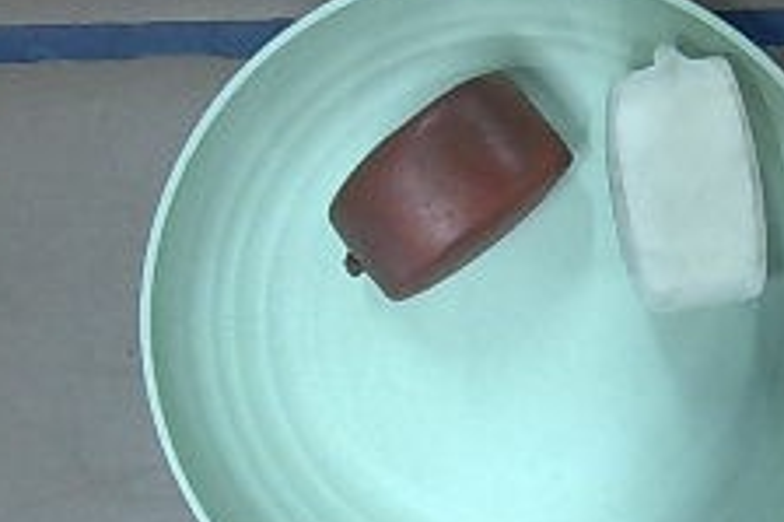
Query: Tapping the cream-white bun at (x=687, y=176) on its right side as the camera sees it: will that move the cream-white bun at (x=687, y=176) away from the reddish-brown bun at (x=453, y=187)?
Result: no
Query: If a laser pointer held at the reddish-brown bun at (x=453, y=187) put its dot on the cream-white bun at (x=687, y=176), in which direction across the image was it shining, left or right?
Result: right
